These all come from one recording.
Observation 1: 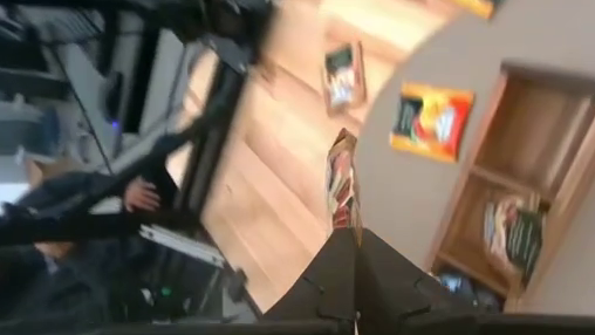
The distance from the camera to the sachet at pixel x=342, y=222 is 10.8 centimeters.
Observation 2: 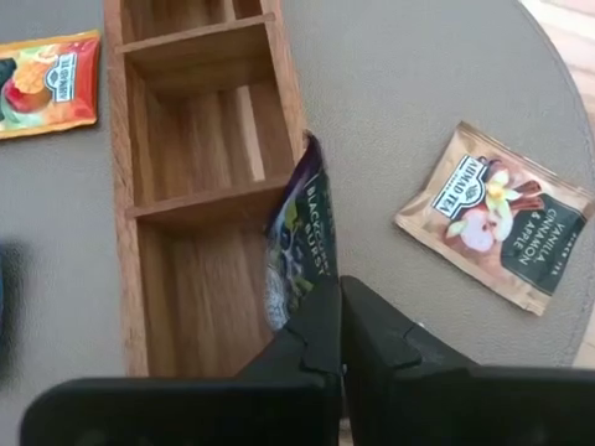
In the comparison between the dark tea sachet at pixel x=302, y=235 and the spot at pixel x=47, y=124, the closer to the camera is the dark tea sachet at pixel x=302, y=235.
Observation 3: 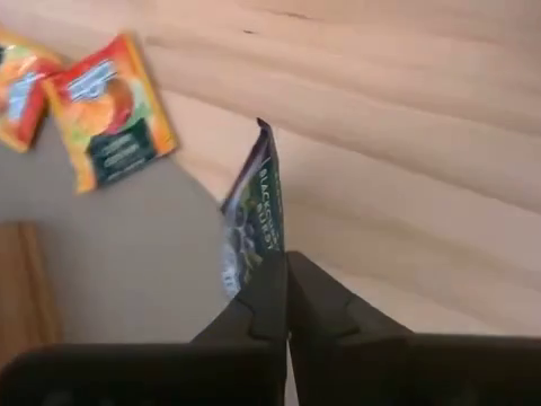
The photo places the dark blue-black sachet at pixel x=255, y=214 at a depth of 12.5 centimeters.
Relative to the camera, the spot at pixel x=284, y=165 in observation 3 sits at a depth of 18.5 centimeters.
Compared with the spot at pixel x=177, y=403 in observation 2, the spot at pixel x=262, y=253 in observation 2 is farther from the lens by 14.9 centimeters.
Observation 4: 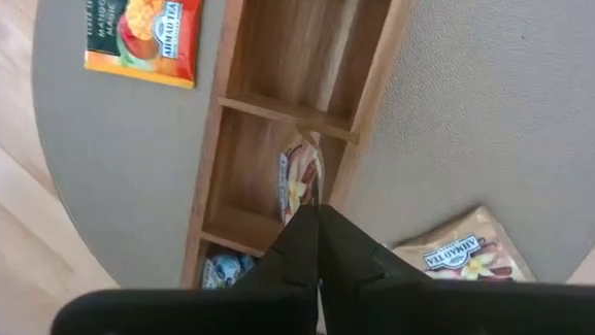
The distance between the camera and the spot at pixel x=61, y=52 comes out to 22.0 centimeters.
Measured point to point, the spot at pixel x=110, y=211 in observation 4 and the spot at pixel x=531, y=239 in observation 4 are 28.8 centimeters apart.
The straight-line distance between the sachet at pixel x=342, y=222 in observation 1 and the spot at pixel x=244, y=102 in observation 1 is 54.4 centimeters.
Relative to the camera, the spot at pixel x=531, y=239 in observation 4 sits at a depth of 20.5 centimeters.
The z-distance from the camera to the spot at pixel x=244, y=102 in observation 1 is 62.9 centimeters.
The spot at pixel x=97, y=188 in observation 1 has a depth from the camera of 58.6 centimeters.
